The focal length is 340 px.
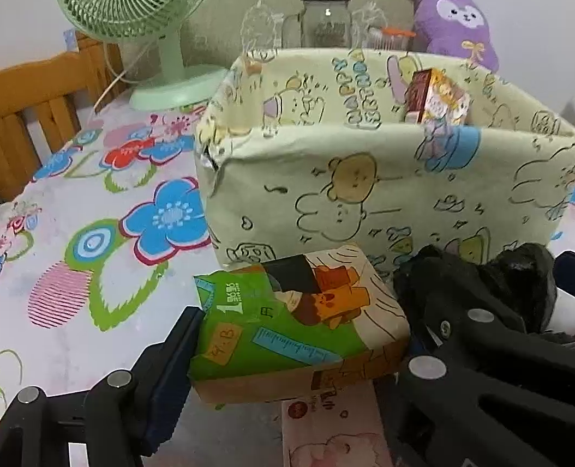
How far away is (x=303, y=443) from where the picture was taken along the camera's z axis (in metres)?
0.109

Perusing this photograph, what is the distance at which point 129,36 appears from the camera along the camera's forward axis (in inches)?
13.12

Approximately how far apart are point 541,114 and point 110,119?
500 millimetres

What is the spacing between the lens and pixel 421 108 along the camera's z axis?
0.690 feet

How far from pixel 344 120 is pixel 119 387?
24.2 centimetres

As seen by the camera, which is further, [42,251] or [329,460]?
[42,251]

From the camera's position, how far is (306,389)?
9.6 centimetres

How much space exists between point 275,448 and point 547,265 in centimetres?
15.6

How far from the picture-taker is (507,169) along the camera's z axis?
0.404 ft

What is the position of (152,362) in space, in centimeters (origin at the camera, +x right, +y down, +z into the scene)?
(-3.7, 3.5, 8.2)

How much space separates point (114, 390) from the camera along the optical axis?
0.067 metres

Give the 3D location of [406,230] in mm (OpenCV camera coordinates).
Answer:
(55, -1, 148)

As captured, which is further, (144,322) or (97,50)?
(97,50)

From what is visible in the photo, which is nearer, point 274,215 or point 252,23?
point 274,215

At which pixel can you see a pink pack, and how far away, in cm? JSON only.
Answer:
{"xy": [339, 460], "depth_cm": 9.9}

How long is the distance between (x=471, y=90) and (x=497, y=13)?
18.90 inches

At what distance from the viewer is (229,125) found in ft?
0.500

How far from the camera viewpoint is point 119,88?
0.530 meters
